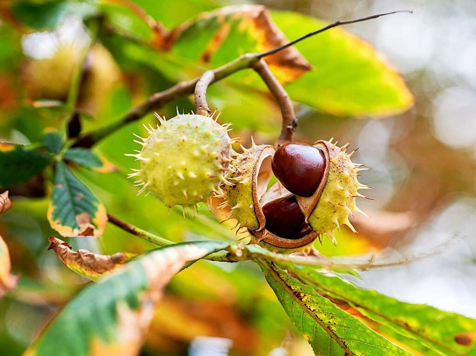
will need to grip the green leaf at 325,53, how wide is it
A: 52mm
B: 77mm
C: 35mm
A
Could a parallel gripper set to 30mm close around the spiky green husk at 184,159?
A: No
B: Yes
A
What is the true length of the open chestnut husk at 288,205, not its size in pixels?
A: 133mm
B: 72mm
B
